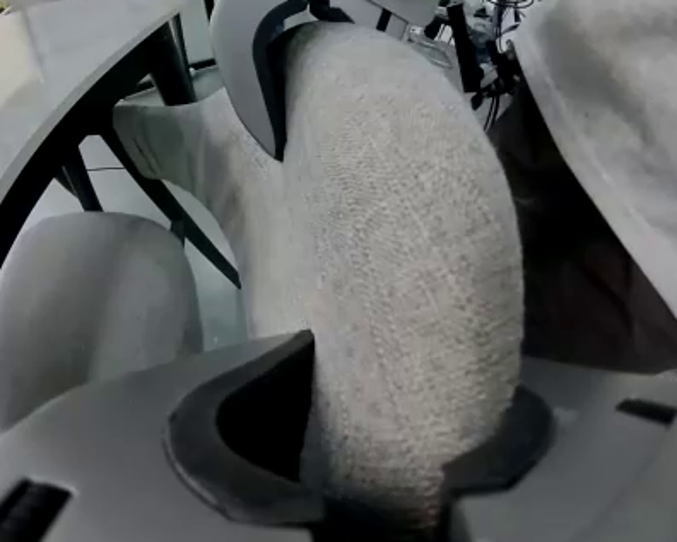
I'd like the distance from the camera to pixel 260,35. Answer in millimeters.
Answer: About 91 mm from the camera.
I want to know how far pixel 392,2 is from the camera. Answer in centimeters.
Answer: That's 9 cm.
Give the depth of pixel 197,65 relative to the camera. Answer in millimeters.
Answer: Approximately 1151 mm.
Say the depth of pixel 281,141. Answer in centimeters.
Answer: 14 cm.
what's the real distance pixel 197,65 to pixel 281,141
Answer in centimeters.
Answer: approx 174 cm
